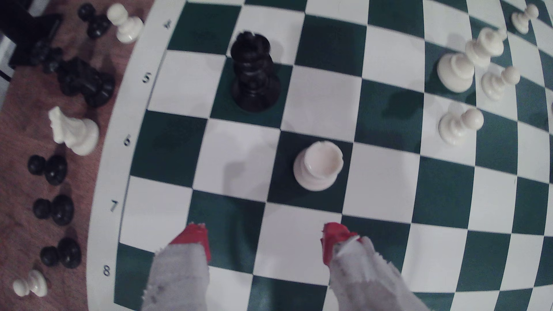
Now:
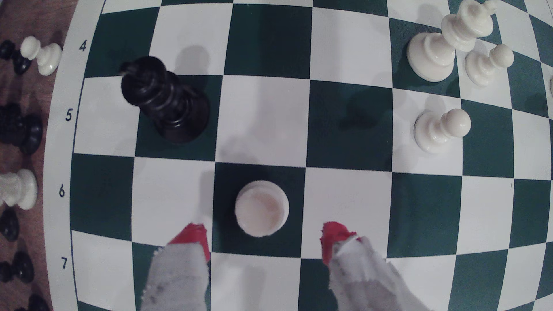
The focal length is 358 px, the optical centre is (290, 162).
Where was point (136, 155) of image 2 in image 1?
[211, 117]
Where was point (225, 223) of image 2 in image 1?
[283, 180]
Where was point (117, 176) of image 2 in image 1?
[188, 132]
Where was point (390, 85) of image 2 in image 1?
[423, 90]
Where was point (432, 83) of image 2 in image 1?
[454, 93]
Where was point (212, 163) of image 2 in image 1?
[278, 131]
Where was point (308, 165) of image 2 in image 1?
[355, 141]
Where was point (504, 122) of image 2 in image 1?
[511, 130]
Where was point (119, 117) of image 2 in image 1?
[198, 85]
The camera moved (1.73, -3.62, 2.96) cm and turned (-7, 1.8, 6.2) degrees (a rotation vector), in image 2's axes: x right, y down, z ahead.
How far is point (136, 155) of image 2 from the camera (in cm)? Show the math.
Match in image 1: (211, 117)
Lens distortion: too large to triangulate
Estimated depth ≈ 14.2 cm
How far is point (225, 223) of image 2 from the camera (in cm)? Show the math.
Match in image 1: (283, 180)
Lens distortion: small
With the camera's turn undone = (283, 180) rotated by (7, -1.8, -6.2) degrees = (271, 138)
Disparity in y = 138 - 223 = -85 px
Pixels from centre = 138 - 162 = -24 px
Depth = (focal length * move down - pixels from centre * move ahead) / disparity = (358 * (-3.62) - (-24) * 2.96) / (-85) = (-1295.96 - (-71.04)) / (-85) = -1224.92 / (-85) = 14.4 cm
